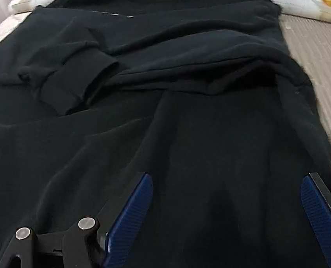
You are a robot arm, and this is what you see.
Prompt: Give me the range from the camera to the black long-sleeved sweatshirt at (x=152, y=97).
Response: 25.3 cm

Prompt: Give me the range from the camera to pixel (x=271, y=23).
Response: 32.2 cm

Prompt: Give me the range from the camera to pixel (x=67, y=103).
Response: 25.2 cm

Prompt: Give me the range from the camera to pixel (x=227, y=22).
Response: 31.1 cm

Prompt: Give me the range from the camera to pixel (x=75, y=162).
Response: 20.6 cm

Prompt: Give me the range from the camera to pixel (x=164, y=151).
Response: 21.1 cm

